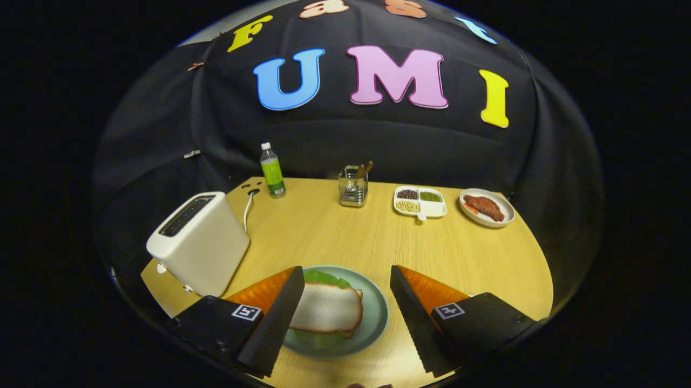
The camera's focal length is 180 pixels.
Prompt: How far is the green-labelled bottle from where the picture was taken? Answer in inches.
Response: 21.3 inches

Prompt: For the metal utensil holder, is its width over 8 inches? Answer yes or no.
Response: no

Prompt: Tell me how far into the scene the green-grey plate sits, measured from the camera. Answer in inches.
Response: 8.4 inches

